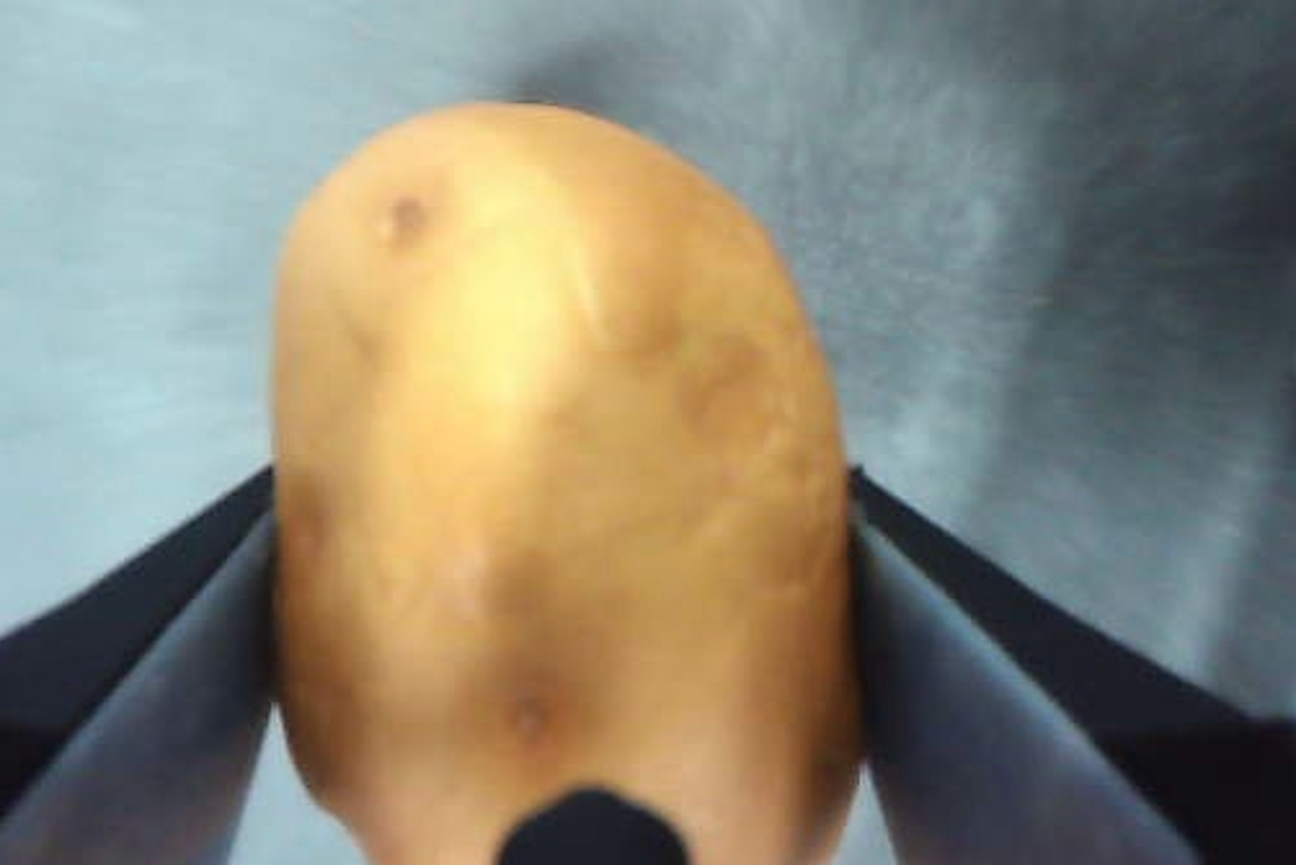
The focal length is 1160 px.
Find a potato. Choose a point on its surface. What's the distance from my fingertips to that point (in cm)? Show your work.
Where the fingertips would meet: pixel (577, 489), depth ≈ 13.4 cm
Potato: pixel (566, 559), depth ≈ 8.8 cm
Ahead = object depth - fingertip depth = 8.8 - 13.4 = -4.6 cm
Right of the fingertips ≈ -0.1 cm
Down from the fingertips ≈ -0.4 cm
Total distance = √(ahead² + right² + down²) = √((-4.6)² + (-0.1)² + (-0.4)²) = 4.6 cm
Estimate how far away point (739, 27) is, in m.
0.181
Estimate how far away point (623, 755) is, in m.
0.087
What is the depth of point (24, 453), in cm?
18.9
